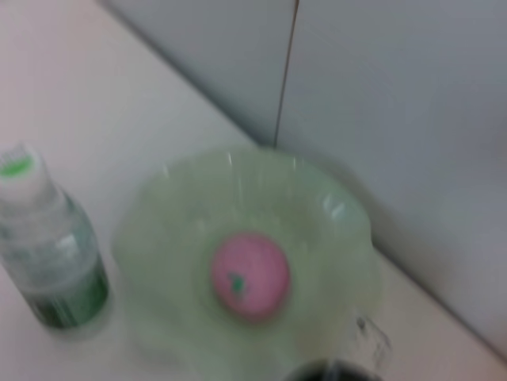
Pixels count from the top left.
**Find the true width of the pink peach. [cm]**
6.7 cm

**Which is more close to camera, the pale green fruit plate or the bottle?**
the bottle

